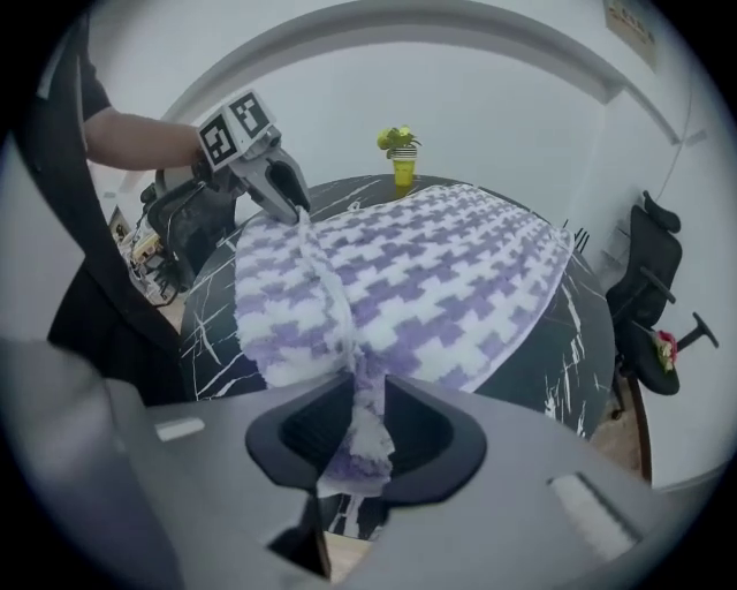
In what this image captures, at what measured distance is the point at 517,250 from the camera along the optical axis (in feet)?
0.70

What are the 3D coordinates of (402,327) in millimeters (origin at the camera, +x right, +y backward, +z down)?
(26, -149, 33)

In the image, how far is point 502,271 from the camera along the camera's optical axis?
0.615 ft

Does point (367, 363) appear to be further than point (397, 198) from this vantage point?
No

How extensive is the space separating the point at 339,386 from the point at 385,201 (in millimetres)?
394

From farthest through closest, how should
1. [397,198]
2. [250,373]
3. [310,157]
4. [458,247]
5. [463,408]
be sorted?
[310,157], [397,198], [458,247], [250,373], [463,408]

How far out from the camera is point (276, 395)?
67mm

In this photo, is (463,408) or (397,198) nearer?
(463,408)

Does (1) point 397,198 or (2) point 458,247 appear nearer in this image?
(2) point 458,247

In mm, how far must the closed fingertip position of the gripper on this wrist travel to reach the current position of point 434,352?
62

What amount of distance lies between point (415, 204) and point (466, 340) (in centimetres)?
29.3

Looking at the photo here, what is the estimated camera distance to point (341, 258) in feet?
0.73

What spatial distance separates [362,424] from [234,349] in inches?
6.02

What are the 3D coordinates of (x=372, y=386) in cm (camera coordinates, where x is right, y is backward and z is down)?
(-0.1, -12.9, 7.7)

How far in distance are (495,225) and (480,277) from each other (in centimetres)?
16.4

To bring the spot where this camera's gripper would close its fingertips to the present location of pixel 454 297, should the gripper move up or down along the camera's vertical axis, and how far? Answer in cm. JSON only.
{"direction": "up", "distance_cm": 4.5}

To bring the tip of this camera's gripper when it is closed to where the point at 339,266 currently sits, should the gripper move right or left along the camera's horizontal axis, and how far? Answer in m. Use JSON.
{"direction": "left", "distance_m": 0.035}

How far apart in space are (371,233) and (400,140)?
337mm

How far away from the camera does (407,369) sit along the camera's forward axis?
0.12 meters

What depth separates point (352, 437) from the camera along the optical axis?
9.6 cm

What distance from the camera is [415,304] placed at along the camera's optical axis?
0.541 ft

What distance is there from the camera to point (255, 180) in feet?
0.61

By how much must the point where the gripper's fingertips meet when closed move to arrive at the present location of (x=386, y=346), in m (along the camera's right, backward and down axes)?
(0.018, -0.033, -0.007)

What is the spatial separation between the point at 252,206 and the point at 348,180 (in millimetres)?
989

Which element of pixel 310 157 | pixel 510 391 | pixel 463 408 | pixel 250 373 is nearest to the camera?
pixel 463 408

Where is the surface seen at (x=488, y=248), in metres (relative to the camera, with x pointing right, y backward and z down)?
(0.166, -0.220, -0.060)

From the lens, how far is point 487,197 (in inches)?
14.50
